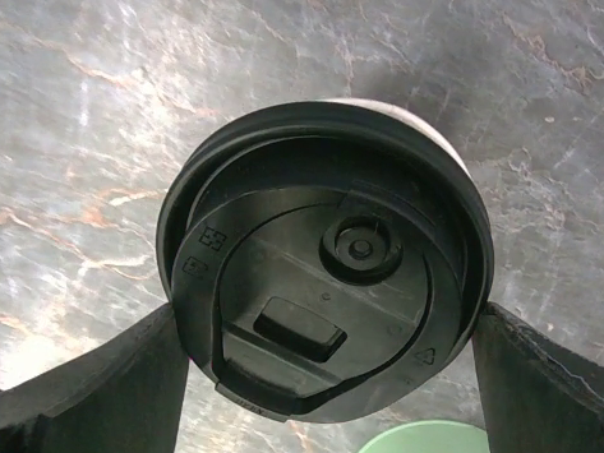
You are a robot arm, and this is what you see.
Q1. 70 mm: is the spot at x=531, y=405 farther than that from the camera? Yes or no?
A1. yes

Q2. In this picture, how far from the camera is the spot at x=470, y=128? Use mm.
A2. 252

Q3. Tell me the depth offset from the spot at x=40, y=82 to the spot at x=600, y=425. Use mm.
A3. -198

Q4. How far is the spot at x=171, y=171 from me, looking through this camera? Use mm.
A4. 277

